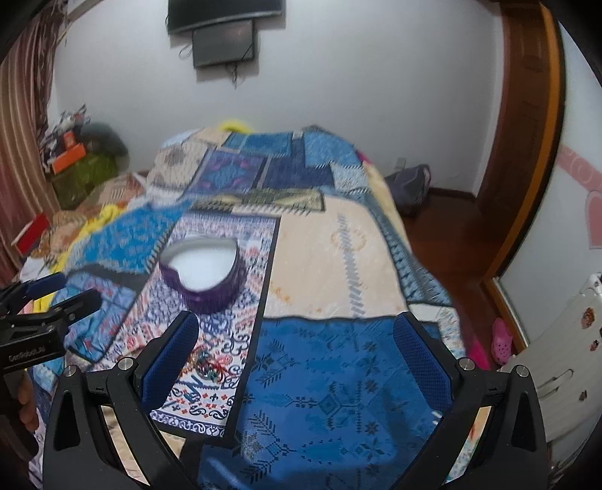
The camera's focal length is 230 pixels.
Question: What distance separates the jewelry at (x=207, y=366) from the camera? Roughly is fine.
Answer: about 0.18 m

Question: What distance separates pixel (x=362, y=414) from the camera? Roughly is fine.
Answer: about 0.14 m

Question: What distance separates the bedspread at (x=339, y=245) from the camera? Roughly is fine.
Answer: about 0.33 m

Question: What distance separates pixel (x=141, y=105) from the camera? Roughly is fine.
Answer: about 1.18 m

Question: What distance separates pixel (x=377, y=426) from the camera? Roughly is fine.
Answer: about 0.14 m

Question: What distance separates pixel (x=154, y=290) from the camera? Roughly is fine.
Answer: about 0.25 m

